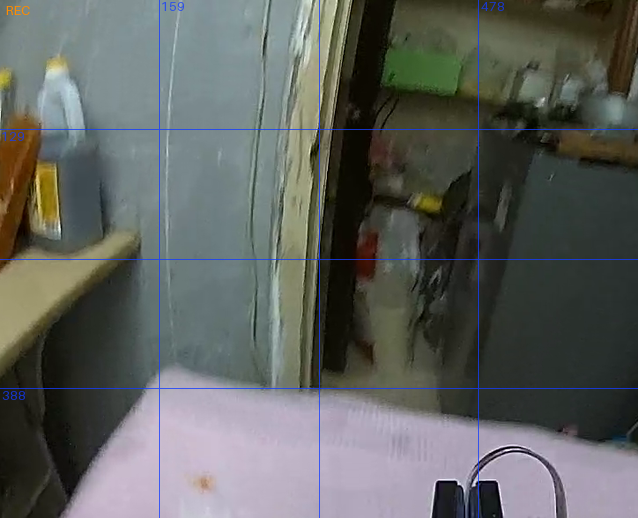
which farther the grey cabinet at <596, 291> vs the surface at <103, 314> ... The grey cabinet at <596, 291>.
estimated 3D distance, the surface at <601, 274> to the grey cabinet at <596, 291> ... 0.040 m.
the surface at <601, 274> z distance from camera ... 1.003 m.
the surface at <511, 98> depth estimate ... 1.672 m.
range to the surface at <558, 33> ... 1.705 m.
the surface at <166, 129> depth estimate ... 0.689 m.
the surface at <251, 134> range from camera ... 0.676 m.
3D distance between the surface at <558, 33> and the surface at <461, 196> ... 0.769 m.
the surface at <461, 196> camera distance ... 1.577 m.
